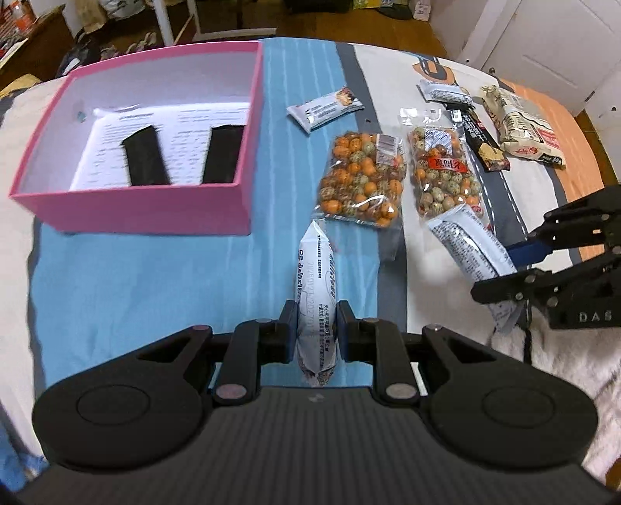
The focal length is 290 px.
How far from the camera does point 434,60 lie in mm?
462

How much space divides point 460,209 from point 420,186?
13.6cm

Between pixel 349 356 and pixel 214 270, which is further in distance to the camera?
pixel 214 270

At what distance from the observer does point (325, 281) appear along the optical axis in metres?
0.155

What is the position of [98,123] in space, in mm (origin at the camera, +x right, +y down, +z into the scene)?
(-339, -183, 334)

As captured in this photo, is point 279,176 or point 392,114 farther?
point 392,114

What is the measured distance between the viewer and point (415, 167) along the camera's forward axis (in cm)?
33.5

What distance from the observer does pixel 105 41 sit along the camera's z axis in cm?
104.1

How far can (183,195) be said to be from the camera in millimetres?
219

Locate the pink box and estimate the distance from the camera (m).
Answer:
[155, 210], 0.242 m

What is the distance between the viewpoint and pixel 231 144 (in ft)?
1.091

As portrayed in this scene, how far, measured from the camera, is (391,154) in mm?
334

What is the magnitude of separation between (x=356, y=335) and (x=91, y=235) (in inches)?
14.18

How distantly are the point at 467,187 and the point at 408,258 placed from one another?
12.2 centimetres

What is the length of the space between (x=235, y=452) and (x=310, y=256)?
0.129 meters

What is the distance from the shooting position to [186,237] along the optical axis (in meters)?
0.301

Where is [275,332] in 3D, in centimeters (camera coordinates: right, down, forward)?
(-1.5, 3.5, 10.5)
